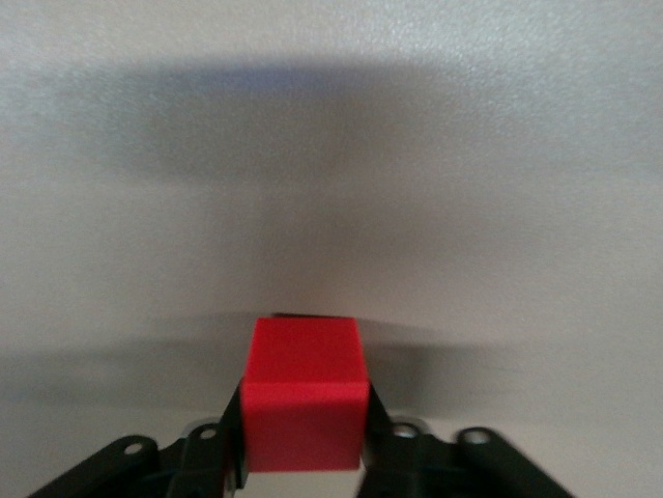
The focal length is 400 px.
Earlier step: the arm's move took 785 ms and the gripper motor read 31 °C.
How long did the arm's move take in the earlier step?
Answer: 785 ms
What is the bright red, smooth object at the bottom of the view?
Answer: It is a red cube-shaped block.
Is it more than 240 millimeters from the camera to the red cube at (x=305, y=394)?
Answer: nope
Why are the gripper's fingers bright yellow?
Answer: They aren't yellow; the gripper's fingers are black.
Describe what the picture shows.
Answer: A black gripper is holding a red block in front of a plain, shiny grey surface with soft shadows on it.
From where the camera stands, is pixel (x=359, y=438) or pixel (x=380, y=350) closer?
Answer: pixel (x=359, y=438)
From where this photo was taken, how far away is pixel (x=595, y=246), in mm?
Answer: about 126 millimeters
